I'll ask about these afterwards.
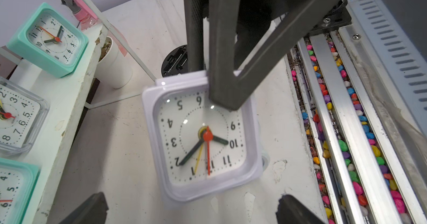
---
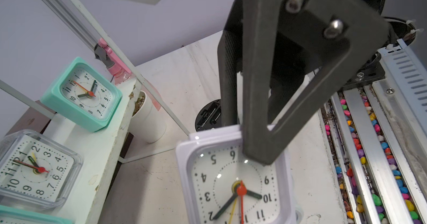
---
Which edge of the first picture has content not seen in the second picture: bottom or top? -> bottom
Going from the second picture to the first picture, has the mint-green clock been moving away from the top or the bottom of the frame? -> the bottom
